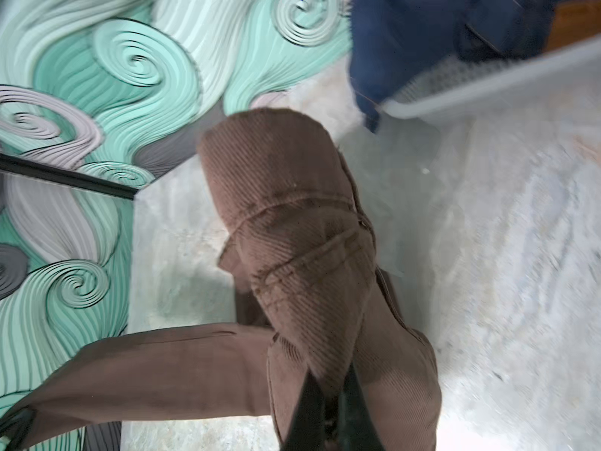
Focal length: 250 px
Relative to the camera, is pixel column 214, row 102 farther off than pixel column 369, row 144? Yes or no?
yes
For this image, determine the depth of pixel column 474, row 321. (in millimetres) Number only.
269
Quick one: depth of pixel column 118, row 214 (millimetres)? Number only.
831
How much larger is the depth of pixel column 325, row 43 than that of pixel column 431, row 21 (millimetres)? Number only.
154
